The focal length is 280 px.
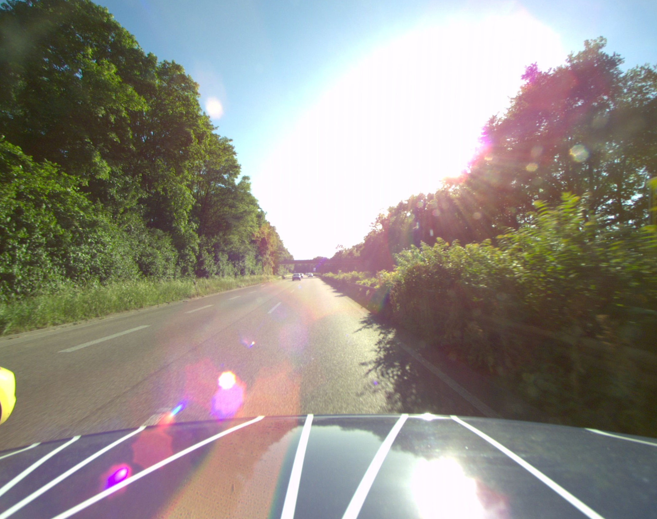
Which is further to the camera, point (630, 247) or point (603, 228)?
point (603, 228)

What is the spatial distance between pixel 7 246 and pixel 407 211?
49697 millimetres

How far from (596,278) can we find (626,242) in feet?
1.38

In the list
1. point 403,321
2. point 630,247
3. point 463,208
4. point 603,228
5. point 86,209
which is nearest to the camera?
point 630,247

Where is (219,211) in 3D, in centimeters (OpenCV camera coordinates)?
(-1731, -748, 4349)

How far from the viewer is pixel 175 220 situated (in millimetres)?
27660

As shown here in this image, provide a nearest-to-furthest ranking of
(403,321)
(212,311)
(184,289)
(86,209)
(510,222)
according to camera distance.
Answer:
1. (403,321)
2. (212,311)
3. (86,209)
4. (184,289)
5. (510,222)

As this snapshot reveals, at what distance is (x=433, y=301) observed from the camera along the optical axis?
586cm

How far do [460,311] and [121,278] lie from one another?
1812 centimetres

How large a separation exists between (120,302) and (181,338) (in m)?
7.44

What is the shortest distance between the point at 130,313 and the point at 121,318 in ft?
3.51

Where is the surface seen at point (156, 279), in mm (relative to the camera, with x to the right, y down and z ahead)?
(-11773, 1351, 18166)

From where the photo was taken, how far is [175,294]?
1678 centimetres

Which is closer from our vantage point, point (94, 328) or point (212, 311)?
point (94, 328)

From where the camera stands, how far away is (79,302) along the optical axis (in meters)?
9.74

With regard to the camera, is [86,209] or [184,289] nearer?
[86,209]

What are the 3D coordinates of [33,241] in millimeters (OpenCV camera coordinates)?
(-11331, -698, 10005)

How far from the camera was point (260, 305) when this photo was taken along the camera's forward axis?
14.5 m

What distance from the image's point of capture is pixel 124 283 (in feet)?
44.3

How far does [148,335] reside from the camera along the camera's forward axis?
7747 mm

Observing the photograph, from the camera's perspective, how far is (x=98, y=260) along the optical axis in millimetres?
13231

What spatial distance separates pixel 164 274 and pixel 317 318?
54.0 feet

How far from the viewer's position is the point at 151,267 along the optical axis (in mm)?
19099
